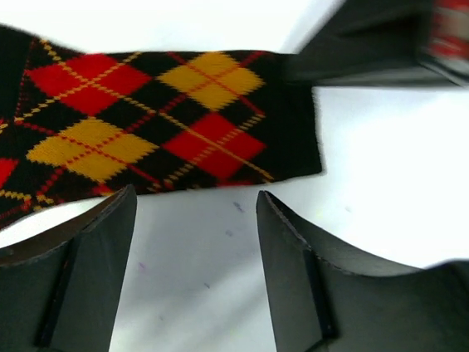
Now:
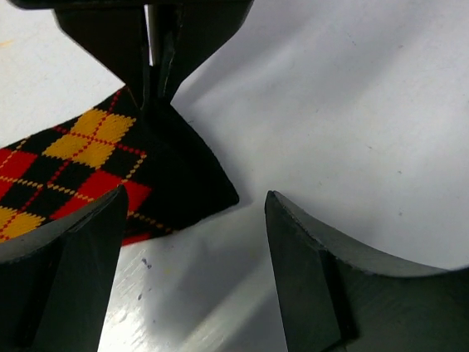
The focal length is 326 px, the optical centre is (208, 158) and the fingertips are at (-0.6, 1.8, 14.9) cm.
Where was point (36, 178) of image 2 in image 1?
[147, 101]
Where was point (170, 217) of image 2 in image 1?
[275, 170]
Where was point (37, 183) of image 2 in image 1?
[149, 108]
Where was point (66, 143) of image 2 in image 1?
[184, 75]
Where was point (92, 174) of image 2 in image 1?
[207, 115]
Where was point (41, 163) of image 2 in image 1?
[153, 87]
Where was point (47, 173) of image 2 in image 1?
[160, 100]
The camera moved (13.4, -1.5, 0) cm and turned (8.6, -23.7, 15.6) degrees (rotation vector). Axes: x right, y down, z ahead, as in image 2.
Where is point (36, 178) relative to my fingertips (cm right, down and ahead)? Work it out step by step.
Match in image 1: (147, 101)
Lens distortion: small
Without the rotation = (147, 101) rotated by (-8.6, 23.7, -15.6) degrees = (276, 150)
Disparity in x = 276 - 36 = 240 px
Pixels from centre = 276 - 208 = 68 px
Depth = (focal length · move right - pixels from centre · move ahead) / disparity = (326 · 13.4 - 68 · 0) / 240 = (4368.4 - 0) / 240 = 4368.4 / 240 = 18.2 cm
Right of the camera = (x - centre x) · depth / focal length = (36 - 208) · 18.2 / 326 = -9.6 cm
Down from the camera = (y - centre y) · depth / focal length = (178 - 158) · 18.2 / 326 = 1.1 cm
From the fingertips = (right, down, depth) - fingertips = (-9.6, 1.1, 18.2) - (-0.6, 1.8, 14.9) = (-9.0, -0.7, 3.3) cm
Between the fingers? no
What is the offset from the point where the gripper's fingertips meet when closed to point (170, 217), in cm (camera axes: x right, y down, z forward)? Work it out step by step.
Match in image 1: (275, 170)
Lens distortion: small
Without the rotation = (275, 170) rotated by (-8.6, 23.7, -15.6) degrees = (448, 183)
Disparity in x = 448 - 170 = 278 px
Pixels from centre = 448 - 208 = 240 px
Depth = (focal length · move right - pixels from centre · move ahead) / disparity = (326 · 13.4 - 240 · 0) / 278 = (4368.4 - 0) / 278 = 4368.4 / 278 = 15.7 cm
Right of the camera = (x - centre x) · depth / focal length = (170 - 208) · 15.7 / 326 = -1.8 cm
Down from the camera = (y - centre y) · depth / focal length = (217 - 158) · 15.7 / 326 = 2.8 cm
From the fingertips = (right, down, depth) - fingertips = (-1.8, 2.8, 15.7) - (-0.6, 1.8, 14.9) = (-1.2, 1.0, 0.8) cm
Between the fingers? maybe
